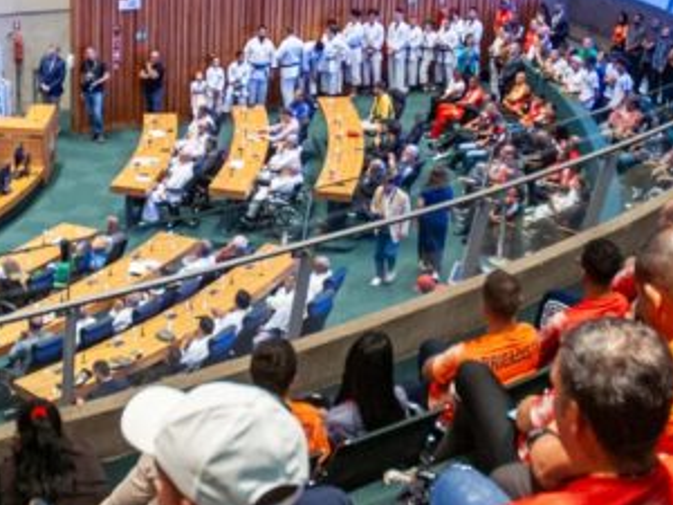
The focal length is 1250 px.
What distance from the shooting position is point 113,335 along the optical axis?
5.52 meters

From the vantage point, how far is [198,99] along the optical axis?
57.4 feet

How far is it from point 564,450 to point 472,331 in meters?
3.73

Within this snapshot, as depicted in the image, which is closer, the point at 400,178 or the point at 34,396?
the point at 34,396

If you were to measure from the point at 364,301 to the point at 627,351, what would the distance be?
3.90m

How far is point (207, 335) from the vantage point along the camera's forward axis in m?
5.76

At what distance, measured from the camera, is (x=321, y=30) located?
19.9 meters

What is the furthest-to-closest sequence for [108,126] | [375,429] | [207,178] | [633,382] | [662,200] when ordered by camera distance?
[108,126] > [207,178] > [662,200] > [375,429] > [633,382]

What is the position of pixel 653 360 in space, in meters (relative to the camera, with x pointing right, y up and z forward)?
(0.55, -0.19, 2.21)

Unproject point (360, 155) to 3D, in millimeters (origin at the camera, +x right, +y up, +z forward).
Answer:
(288, 1191, 15397)

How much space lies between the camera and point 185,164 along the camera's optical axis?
1394 centimetres

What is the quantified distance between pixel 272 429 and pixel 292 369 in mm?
2094

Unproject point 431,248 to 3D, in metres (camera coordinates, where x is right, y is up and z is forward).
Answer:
(0.47, 0.02, 6.27)

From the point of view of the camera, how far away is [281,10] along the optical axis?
1948 cm

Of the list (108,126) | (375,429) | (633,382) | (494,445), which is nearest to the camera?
(633,382)

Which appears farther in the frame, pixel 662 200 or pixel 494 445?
pixel 662 200

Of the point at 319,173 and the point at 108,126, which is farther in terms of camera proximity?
the point at 108,126

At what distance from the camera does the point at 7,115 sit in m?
17.3

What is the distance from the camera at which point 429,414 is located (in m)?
4.15

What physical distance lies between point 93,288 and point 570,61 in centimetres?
1249

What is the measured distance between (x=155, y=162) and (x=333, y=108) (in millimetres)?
3851

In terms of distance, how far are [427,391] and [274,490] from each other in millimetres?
2938

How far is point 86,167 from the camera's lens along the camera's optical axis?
52.2ft
